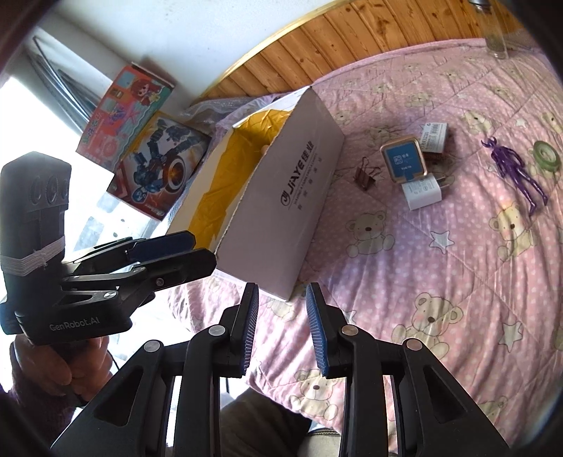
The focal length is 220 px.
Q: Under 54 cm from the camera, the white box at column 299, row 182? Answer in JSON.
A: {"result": true}
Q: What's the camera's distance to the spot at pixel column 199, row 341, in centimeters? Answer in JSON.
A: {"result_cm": 7.0}
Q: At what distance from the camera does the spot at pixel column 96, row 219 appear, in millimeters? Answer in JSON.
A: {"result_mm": 3250}
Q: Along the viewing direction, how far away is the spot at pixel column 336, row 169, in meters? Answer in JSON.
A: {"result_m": 0.334}
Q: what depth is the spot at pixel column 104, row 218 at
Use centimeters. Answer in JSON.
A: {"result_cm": 335.7}
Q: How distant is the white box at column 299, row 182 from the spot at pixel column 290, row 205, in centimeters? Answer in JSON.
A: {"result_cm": 3.4}
